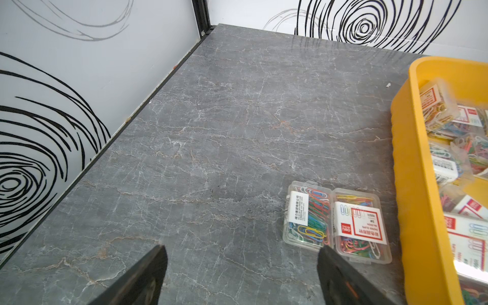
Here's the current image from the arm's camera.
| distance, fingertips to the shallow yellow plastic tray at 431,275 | 16.6 cm |
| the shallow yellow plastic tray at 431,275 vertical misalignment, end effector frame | 5.8 cm down |
